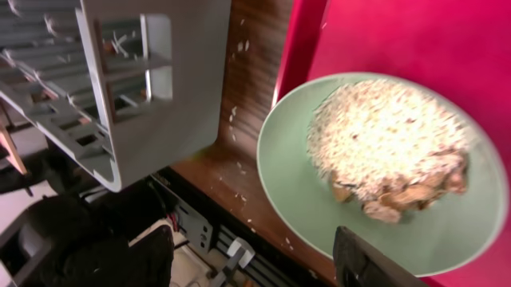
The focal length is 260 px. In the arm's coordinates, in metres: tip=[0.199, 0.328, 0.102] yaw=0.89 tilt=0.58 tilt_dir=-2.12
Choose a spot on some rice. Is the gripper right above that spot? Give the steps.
Rice: at (382, 127)
Where the gripper would land: (341, 131)
Error right in the image ≈ 0.024 m
Error up in the image ≈ 0.010 m
Image right, in the arm's axes = (cos(yaw), sin(yaw)) = (cos(0.89), sin(0.89)) = (0.629, 0.777)
Image up, in the arm's axes = (-sin(yaw), cos(yaw)) = (-0.777, 0.629)
Move = error right × image right + error up × image up = 0.024 × (0.629, 0.777) + 0.010 × (-0.777, 0.629) = (0.007, 0.025) m
Goal = tip + move = (0.199, 0.328) + (0.007, 0.025) = (0.206, 0.353) m
Length of the move = √(0.007² + 0.025²) = 0.026 m
Lined up (within 0.02 m)? 0.026 ≥ 0.02, so no
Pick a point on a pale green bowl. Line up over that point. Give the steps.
Pale green bowl: at (439, 240)
Where the gripper would land: (341, 131)
Error right in the image ≈ 0.072 m
Error up in the image ≈ -0.051 m
Image right, in the arm's axes = (cos(yaw), sin(yaw)) = (cos(0.89), sin(0.89)) = (0.629, 0.777)
Image up, in the arm's axes = (-sin(yaw), cos(yaw)) = (-0.777, 0.629)
Move = error right × image right + error up × image up = 0.072 × (0.629, 0.777) + (-0.051) × (-0.777, 0.629) = (0.085, 0.024) m
Goal = tip + move = (0.199, 0.328) + (0.085, 0.024) = (0.284, 0.352) m
Length of the move = √(0.085² + 0.024²) = 0.088 m
Lined up before moving (within 0.02 m)? 0.088 ≥ 0.02, so no
